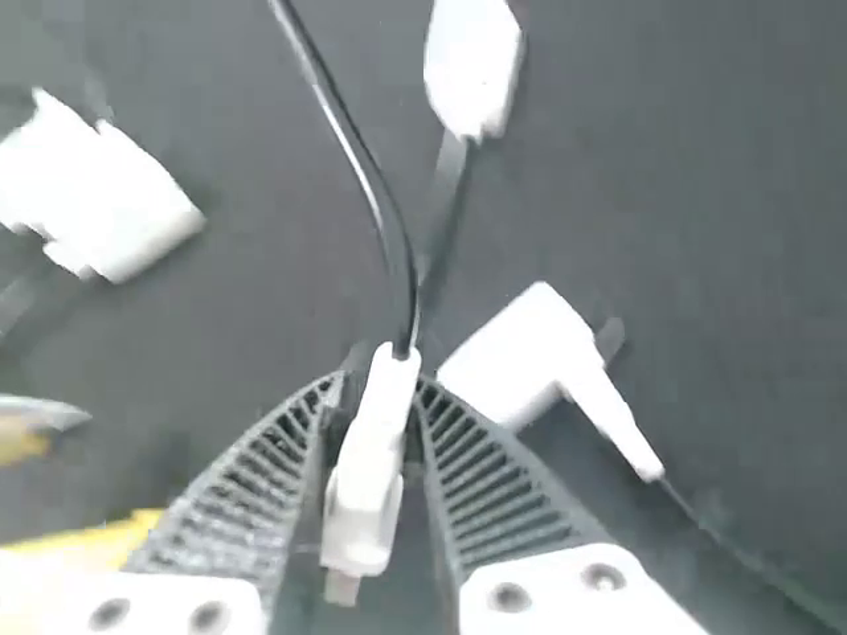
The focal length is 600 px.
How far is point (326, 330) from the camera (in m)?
0.234
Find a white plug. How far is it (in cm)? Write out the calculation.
Position in the image: (365, 479)
Edge pixels: (344, 603), (391, 344)
Apparent size = √((391 - 344)² + (603 - 344)²) = 263 px
Actual size ≈ 4.9 cm
Distance from the camera = focal length · actual size / apparent size = 600 · 4.9 / 263 = 11.2 cm
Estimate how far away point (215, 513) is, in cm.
8.9
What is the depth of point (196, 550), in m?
0.082
